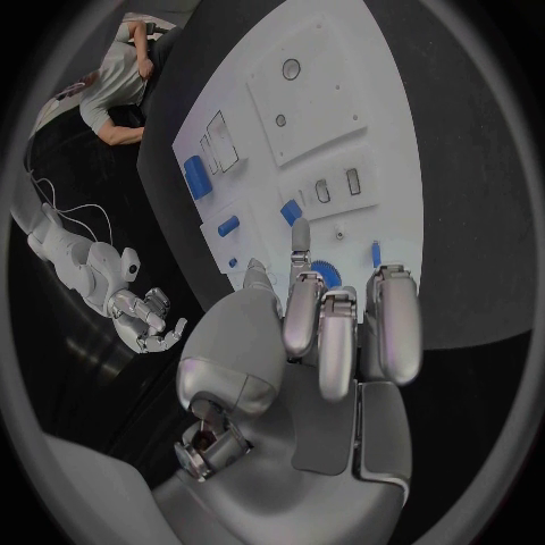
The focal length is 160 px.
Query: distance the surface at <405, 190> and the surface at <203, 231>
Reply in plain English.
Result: About 0.329 m.
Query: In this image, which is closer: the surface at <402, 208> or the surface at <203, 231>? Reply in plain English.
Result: Going with the surface at <402, 208>.
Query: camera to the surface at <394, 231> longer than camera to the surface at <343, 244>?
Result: No
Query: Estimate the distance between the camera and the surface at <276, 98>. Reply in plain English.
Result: Roughly 0.135 m.
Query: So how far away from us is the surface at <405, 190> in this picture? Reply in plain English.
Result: The depth is 0.120 m.
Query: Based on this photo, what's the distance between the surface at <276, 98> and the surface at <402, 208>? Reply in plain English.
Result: Best guess: 0.170 m.
